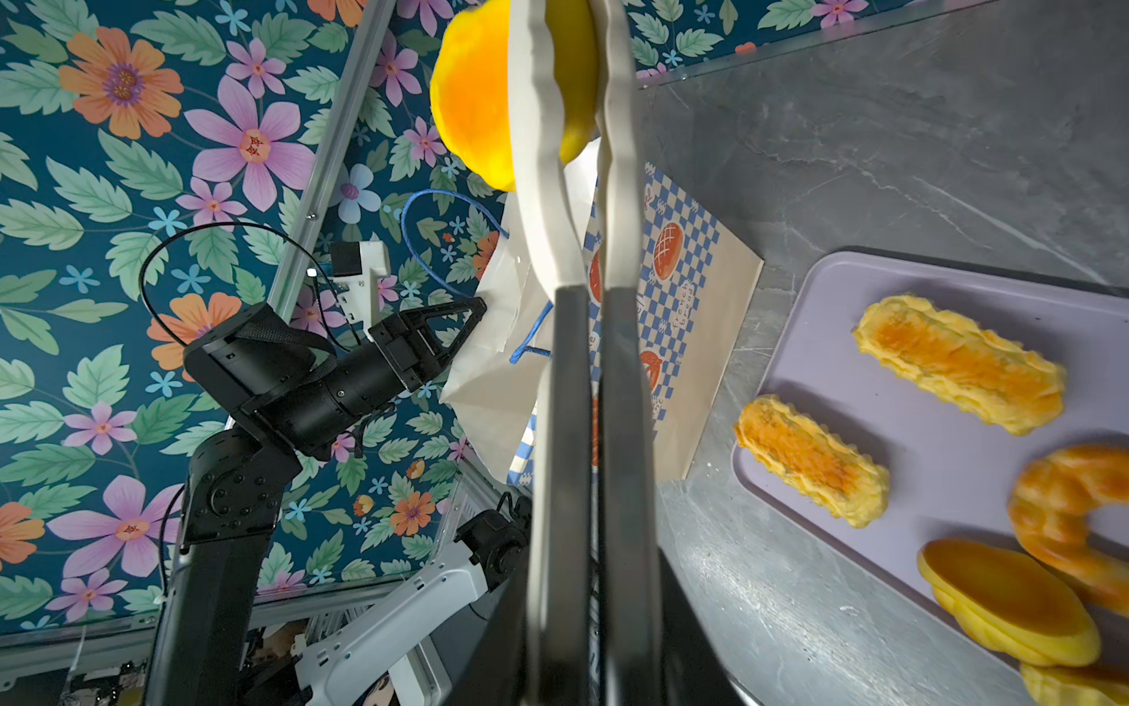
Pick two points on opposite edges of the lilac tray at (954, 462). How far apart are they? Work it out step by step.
Real size ≈ 27.2 cm
Edge pixels: (876, 575), (1003, 277)
Size in pixels = √((1003 − 876)² + (575 − 277)²) = 324 px
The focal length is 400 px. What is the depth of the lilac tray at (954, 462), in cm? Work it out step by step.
Distance = focal length × real size ÷ size in pixels = 400 × 27.2 ÷ 324 = 33.6 cm
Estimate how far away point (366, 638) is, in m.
0.418
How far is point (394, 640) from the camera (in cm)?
43.5
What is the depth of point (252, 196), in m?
0.542
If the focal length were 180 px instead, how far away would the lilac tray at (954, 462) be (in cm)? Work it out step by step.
Distance = focal length × real size ÷ size in pixels = 180 × 27.2 ÷ 324 = 15.1 cm
